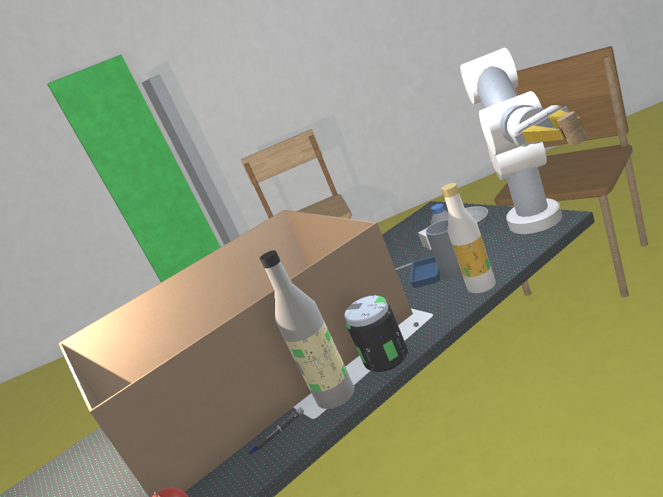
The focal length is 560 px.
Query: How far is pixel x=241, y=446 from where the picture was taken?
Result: Roughly 3.3 ft.
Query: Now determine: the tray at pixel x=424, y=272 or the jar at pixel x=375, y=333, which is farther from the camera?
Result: The tray.
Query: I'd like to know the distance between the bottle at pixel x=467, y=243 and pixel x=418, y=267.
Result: Roughly 0.8 ft.
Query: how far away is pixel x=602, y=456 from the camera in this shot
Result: Roughly 5.1 ft.
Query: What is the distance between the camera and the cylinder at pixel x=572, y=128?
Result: Roughly 2.6 ft.
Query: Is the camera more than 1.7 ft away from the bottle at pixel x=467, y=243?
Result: Yes.
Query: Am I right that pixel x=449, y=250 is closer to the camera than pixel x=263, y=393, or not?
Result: No.
